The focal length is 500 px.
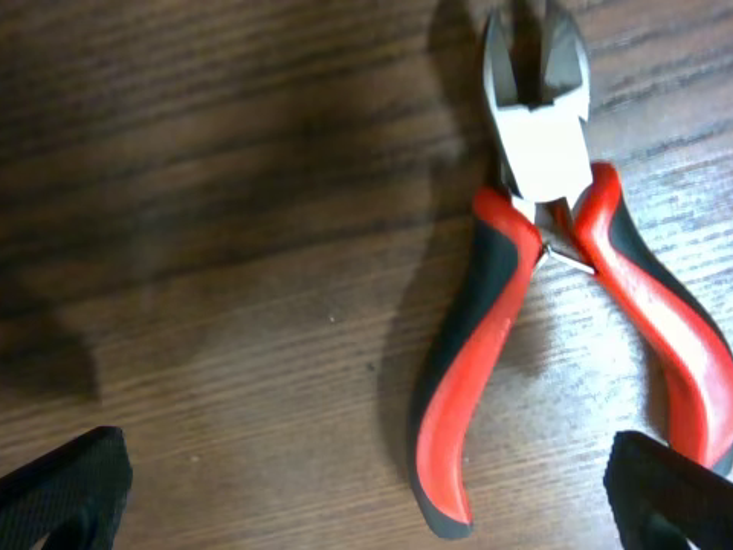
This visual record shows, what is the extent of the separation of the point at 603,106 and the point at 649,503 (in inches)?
2.65

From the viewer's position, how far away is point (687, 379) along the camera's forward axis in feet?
0.32

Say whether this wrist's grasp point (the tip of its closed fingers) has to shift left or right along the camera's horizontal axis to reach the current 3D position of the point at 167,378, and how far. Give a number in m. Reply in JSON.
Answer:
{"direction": "left", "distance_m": 0.043}

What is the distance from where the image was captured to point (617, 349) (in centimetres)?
10.9

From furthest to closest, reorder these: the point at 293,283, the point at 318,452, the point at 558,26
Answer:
the point at 318,452 → the point at 293,283 → the point at 558,26

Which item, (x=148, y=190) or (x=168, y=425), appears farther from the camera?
(x=168, y=425)

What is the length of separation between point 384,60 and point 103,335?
0.08 meters

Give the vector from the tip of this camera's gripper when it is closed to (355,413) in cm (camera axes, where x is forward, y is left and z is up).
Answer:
(1.9, 0.2, 0.3)

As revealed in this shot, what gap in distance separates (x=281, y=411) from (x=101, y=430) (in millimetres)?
37

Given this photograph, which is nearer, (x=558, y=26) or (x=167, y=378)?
(x=558, y=26)

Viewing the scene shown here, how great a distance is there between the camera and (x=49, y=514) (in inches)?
2.87

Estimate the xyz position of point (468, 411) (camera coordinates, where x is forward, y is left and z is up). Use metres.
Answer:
(0.099, -0.020, -0.027)

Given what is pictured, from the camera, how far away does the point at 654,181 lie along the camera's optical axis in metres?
0.09

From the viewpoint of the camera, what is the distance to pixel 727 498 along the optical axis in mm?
66

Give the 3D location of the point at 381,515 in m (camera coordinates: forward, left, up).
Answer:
(0.129, -0.004, -0.063)

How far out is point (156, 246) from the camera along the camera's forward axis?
94 millimetres

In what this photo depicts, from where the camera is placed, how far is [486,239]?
86mm

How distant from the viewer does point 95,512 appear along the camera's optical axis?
0.278 ft

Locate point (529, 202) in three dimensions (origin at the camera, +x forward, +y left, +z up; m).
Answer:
(0.082, -0.027, 0.012)

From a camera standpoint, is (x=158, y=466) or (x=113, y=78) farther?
(x=158, y=466)

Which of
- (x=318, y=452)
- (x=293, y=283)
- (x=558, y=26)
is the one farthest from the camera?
(x=318, y=452)

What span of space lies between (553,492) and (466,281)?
0.238 feet

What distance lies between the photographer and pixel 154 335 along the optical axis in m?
0.10

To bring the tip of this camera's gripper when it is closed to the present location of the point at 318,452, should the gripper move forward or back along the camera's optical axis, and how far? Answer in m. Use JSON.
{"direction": "forward", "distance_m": 0.024}

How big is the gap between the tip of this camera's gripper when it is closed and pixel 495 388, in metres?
0.04

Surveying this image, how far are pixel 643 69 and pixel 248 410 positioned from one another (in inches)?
4.04

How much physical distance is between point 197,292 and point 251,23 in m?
0.05
